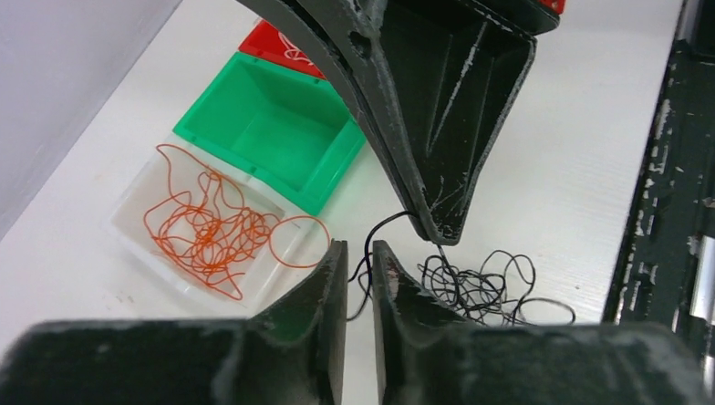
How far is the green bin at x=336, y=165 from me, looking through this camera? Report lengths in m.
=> Roughly 0.404 metres.
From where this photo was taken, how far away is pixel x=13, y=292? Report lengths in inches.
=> The depth is 19.6 inches.
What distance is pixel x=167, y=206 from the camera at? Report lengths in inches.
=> Somewhere near 17.3 inches.
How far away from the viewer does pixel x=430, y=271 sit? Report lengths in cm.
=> I'd say 36.9 centimetres.
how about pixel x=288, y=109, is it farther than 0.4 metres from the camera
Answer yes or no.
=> Yes.
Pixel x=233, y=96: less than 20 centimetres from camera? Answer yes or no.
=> No.
